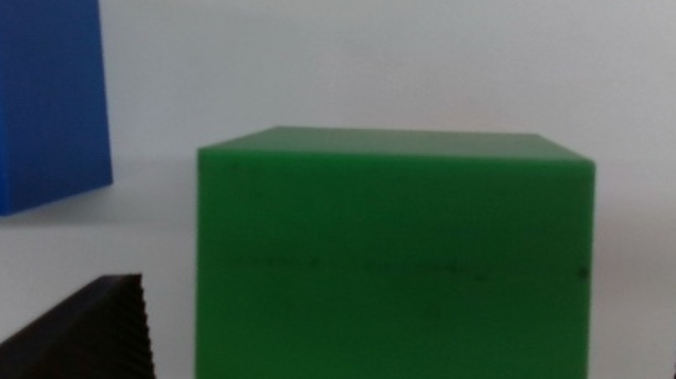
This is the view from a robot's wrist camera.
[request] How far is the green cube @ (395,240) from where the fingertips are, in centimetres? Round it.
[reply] 2cm
